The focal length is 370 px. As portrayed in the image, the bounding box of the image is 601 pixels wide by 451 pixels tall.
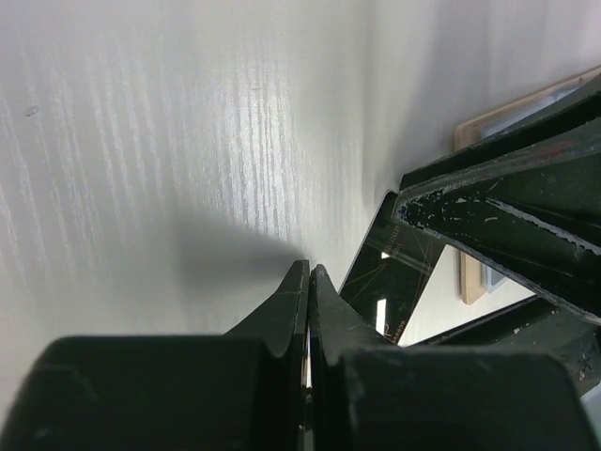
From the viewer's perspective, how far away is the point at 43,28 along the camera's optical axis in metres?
0.091

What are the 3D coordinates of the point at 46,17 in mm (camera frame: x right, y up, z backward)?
(-65, 52, -91)

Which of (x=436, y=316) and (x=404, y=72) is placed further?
(x=436, y=316)

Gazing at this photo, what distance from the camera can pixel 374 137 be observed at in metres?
0.150

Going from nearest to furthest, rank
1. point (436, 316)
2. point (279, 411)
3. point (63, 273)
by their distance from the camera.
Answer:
point (279, 411) < point (63, 273) < point (436, 316)

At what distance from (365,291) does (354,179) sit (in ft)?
0.181

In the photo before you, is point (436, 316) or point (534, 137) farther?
point (436, 316)

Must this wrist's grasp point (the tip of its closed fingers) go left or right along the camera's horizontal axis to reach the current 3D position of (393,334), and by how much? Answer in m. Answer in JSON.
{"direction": "right", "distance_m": 0.046}

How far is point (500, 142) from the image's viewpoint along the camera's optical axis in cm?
13.8

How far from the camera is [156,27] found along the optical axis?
10.3 cm

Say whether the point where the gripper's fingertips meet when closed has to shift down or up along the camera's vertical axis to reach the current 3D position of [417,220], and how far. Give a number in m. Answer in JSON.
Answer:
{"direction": "up", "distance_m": 0.021}

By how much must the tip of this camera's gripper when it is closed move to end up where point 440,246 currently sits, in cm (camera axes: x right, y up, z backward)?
(7.0, 0.8, -4.1)

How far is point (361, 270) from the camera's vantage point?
0.168m

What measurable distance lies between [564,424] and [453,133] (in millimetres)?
162

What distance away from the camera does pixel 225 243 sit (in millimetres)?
131

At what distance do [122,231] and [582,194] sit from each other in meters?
0.147

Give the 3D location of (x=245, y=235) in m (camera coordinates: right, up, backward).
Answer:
(-0.022, -0.003, -0.134)

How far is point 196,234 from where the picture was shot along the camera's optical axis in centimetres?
12.5

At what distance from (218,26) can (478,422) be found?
0.118 m

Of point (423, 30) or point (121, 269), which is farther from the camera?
point (423, 30)

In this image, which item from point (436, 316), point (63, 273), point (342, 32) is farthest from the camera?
point (436, 316)

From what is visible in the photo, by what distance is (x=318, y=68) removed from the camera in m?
0.130

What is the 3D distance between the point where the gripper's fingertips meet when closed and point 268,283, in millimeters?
17

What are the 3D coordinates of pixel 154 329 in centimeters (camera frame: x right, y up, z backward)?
(-5.3, -3.6, -12.7)

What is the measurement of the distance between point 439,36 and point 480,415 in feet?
0.525

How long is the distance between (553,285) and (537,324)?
0.558 ft

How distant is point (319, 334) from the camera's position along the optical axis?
0.258 feet
